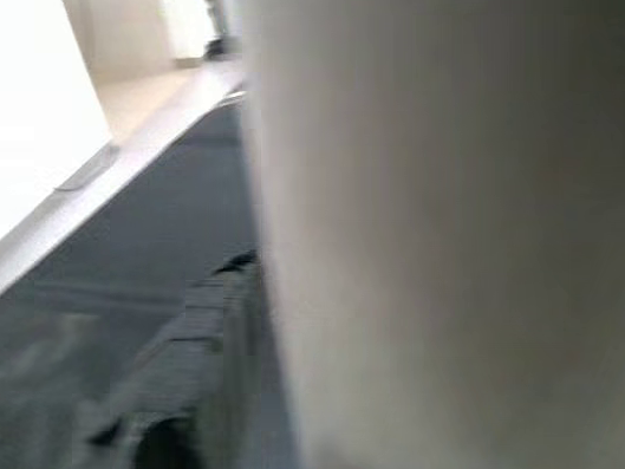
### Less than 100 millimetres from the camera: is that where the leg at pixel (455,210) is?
Yes

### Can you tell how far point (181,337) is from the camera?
Roughly 68 millimetres

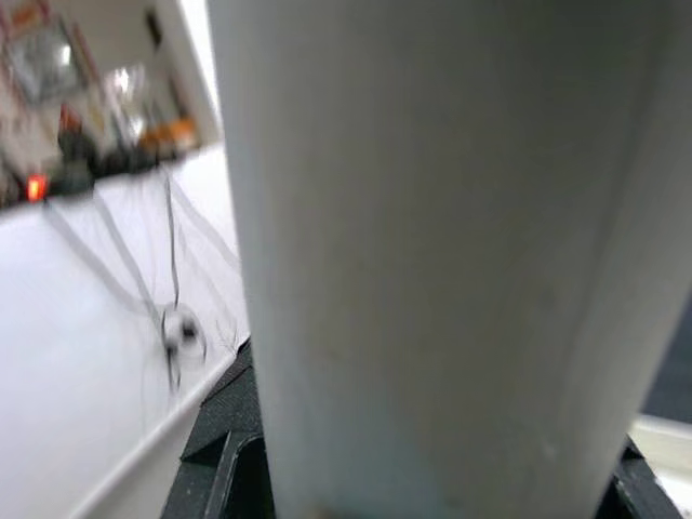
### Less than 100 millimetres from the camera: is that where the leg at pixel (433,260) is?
Yes

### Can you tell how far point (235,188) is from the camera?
Roughly 54 millimetres

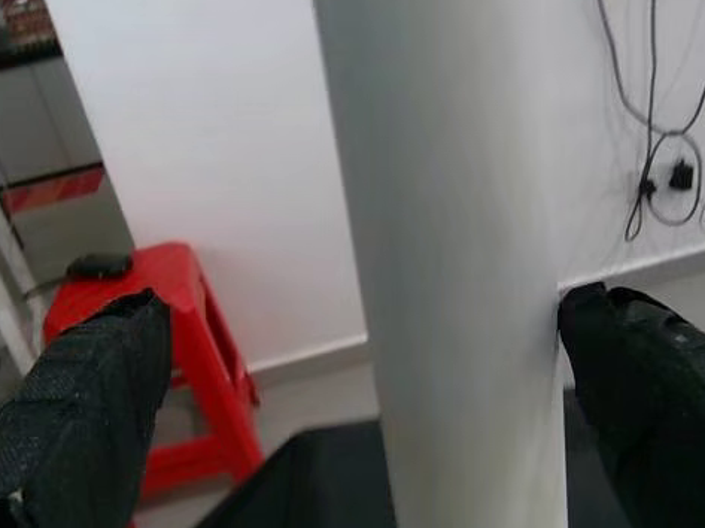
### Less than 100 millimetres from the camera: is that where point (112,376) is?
Yes

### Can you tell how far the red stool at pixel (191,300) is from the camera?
Roughly 954 millimetres

